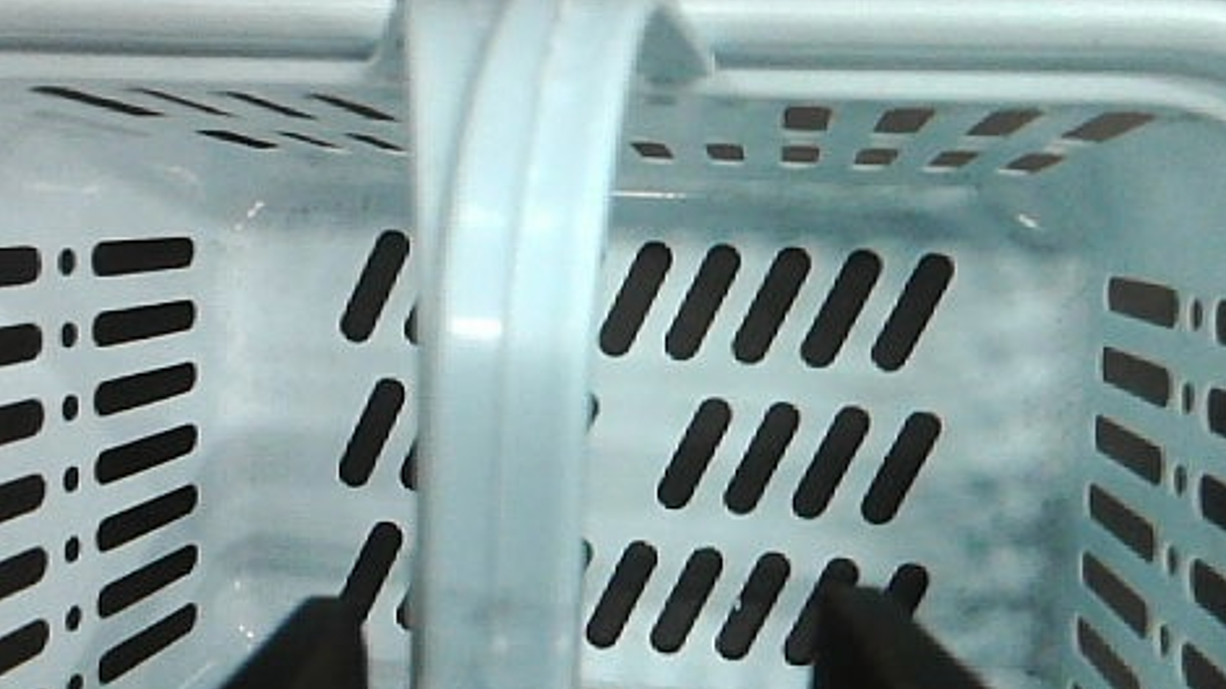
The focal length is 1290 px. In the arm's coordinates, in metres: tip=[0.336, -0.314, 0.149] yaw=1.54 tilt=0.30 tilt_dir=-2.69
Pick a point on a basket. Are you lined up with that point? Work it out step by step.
Basket: at (1026, 311)
Spot straight below the gripper: (588, 672)
Gap right in the picture ≈ 0.085 m
Gap up in the picture ≈ 0.017 m
Picture right, in the arm's axes = (cos(yaw), sin(yaw)) = (cos(1.54), sin(1.54)) = (0.031, 1.000)
Picture up, in the arm's axes = (-sin(yaw), cos(yaw)) = (-1.000, 0.031)
Move = gap right · picture right + gap up · picture up = 0.085 · (0.031, 1.000) + 0.017 · (-1.000, 0.031) = (-0.014, 0.086) m
Goal = tip + move = (0.336, -0.314) + (-0.014, 0.086) = (0.322, -0.228) m
Distance to move = √((-0.014)² + 0.086²) = 0.087 m
Lined up (within 0.02 m)? 0.087 ≥ 0.02, so no
